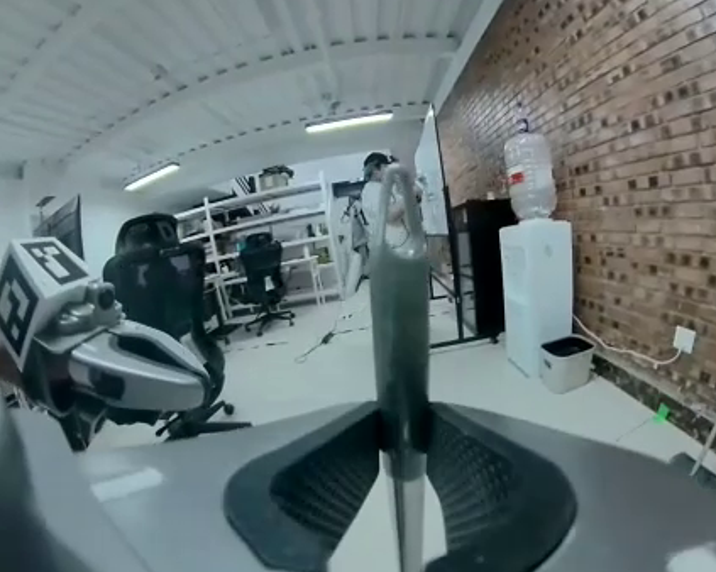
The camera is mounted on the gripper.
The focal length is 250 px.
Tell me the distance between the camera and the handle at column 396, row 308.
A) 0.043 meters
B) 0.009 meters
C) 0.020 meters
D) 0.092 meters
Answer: D)
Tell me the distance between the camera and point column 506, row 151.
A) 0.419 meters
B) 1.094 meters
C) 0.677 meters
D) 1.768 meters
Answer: B)
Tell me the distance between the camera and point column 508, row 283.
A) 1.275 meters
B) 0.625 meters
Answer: A)
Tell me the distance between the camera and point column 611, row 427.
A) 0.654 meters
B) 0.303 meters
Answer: A)
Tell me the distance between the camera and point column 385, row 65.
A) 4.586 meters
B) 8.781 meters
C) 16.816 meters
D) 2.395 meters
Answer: D)
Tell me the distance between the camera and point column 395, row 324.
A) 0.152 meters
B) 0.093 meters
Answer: B)
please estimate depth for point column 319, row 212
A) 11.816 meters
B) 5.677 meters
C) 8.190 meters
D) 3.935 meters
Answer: D)
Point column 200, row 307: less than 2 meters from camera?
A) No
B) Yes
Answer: B)
